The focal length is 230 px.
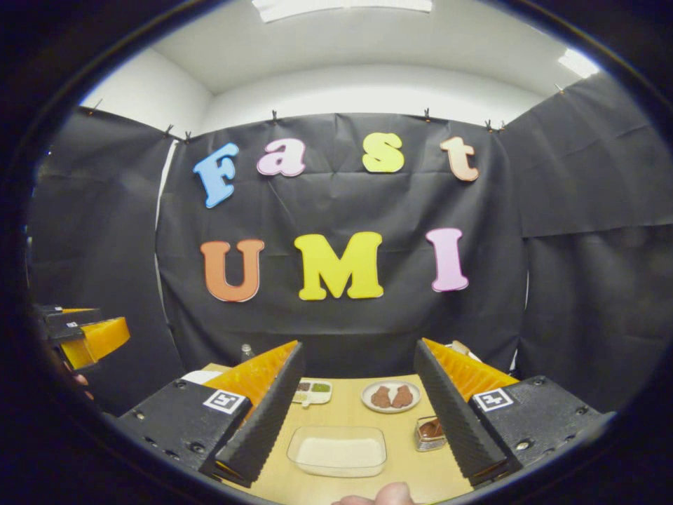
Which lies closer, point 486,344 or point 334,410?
point 334,410

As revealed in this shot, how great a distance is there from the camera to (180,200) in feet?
2.813

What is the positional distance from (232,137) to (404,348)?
56.19 inches

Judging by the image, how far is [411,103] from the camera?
3.455 ft

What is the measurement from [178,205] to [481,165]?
1564mm

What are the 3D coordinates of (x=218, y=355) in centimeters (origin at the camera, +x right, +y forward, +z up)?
(-57.3, 85.9, -54.2)

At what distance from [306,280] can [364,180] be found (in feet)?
1.815

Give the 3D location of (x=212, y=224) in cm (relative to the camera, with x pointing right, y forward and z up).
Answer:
(-56.6, 91.2, 14.8)

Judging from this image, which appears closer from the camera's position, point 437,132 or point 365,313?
point 365,313

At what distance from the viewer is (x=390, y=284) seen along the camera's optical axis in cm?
92.1

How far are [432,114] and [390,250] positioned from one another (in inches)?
39.65

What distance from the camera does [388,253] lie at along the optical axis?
3.064ft

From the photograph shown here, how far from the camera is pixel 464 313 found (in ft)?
2.879

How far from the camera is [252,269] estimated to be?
91.8 centimetres

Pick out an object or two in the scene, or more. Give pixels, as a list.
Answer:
- wire chopstick holder (429, 431)

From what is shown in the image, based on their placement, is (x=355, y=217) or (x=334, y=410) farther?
(x=355, y=217)

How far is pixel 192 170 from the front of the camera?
0.877m

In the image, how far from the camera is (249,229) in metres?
0.936
